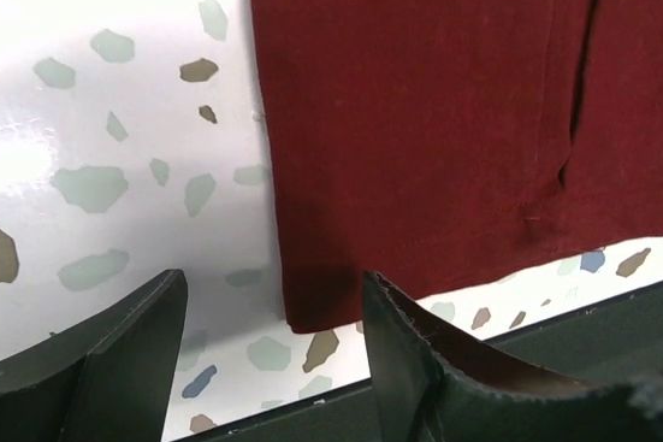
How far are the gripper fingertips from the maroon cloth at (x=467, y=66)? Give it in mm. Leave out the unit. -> 93
